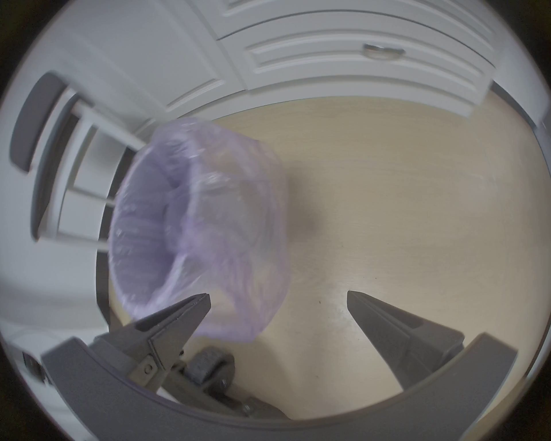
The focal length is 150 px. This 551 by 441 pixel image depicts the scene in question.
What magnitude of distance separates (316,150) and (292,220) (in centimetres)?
18.9

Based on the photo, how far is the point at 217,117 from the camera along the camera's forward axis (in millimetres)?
500

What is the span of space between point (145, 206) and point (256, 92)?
458 millimetres

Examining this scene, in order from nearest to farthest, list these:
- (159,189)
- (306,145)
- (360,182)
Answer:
(159,189) < (360,182) < (306,145)

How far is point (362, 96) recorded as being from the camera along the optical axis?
1.118 feet

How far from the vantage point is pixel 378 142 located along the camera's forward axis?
11.85 inches

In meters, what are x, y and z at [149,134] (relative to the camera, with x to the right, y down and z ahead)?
(-0.655, -0.447, 0.556)

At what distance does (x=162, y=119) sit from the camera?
470 millimetres

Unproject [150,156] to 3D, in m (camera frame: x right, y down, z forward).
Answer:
(-0.186, -0.097, 0.171)

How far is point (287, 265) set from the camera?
1.013ft

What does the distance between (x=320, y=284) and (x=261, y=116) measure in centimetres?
52.0

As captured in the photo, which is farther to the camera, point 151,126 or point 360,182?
point 151,126

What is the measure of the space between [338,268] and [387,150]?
30.6cm

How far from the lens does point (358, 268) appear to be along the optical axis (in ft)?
0.864

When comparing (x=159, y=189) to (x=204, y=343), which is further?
(x=204, y=343)

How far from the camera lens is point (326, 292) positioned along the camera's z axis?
27.2 cm

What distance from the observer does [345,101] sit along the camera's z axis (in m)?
0.355

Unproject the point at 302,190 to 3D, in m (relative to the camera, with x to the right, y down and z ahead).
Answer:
(0.063, -0.070, 0.338)

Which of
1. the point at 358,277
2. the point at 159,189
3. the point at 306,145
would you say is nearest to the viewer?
the point at 159,189

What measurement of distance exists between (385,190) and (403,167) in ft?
0.271

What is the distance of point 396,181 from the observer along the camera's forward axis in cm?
27.1

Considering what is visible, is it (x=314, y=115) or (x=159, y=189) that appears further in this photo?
(x=314, y=115)

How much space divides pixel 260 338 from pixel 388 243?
1.132 ft
